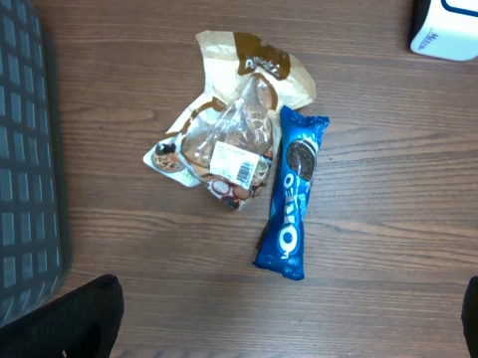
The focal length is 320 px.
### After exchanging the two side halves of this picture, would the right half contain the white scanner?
no

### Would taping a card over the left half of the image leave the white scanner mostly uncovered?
yes

